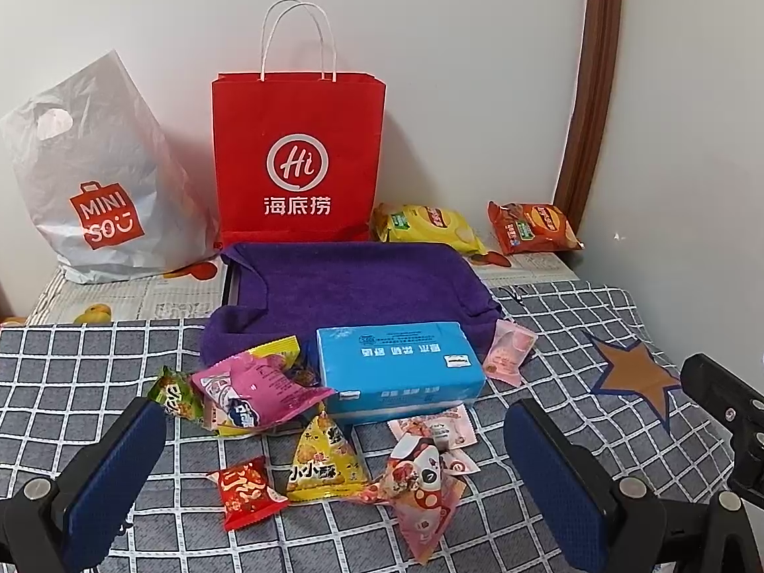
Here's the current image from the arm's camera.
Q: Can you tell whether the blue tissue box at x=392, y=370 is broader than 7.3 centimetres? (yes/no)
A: yes
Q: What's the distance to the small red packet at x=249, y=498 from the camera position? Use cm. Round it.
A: The camera sees the small red packet at x=249, y=498 at a depth of 28 centimetres.
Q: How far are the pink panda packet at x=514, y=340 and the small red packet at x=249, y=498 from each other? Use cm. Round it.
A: The pink panda packet at x=514, y=340 and the small red packet at x=249, y=498 sit about 33 centimetres from each other.
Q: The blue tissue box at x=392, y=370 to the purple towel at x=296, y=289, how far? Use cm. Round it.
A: The straight-line distance between the blue tissue box at x=392, y=370 and the purple towel at x=296, y=289 is 22 centimetres.
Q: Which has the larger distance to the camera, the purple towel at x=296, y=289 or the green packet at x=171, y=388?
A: Of the two, the purple towel at x=296, y=289 and the green packet at x=171, y=388, the farther is the purple towel.
